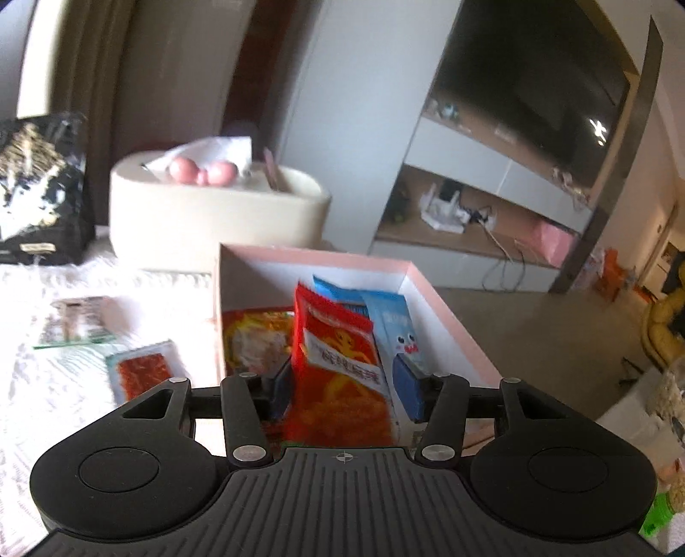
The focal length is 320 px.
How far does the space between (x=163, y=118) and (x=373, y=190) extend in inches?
29.59

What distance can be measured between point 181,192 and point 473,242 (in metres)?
1.608

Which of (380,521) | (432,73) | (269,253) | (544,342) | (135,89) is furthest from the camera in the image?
(544,342)

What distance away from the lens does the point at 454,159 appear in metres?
1.168

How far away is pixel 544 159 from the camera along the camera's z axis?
4.769 feet

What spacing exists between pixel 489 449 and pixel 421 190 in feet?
5.348

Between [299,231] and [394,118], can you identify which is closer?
[299,231]

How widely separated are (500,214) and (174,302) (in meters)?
2.001

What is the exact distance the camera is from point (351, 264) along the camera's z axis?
0.984ft

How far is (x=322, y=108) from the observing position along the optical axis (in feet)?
2.935

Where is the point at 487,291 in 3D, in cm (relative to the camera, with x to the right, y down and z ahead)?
(86.5, 5.2, 177.8)

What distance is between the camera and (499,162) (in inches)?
49.05

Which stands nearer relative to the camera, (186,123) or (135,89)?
(135,89)

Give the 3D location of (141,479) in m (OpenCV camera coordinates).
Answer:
(-0.040, 0.039, 0.046)

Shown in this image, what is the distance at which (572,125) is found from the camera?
134.4 centimetres

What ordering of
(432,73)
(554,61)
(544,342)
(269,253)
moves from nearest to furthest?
(269,253), (432,73), (554,61), (544,342)

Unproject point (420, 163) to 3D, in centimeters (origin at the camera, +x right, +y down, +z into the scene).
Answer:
(29.5, -45.4, 113.3)

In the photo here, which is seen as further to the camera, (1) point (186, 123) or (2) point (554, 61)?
(2) point (554, 61)

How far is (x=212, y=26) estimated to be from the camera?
0.550 meters

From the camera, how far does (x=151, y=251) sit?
0.271 meters

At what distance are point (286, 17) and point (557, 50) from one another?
1.350m

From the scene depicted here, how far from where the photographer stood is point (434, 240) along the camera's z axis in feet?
4.803

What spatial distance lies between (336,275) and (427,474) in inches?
9.86
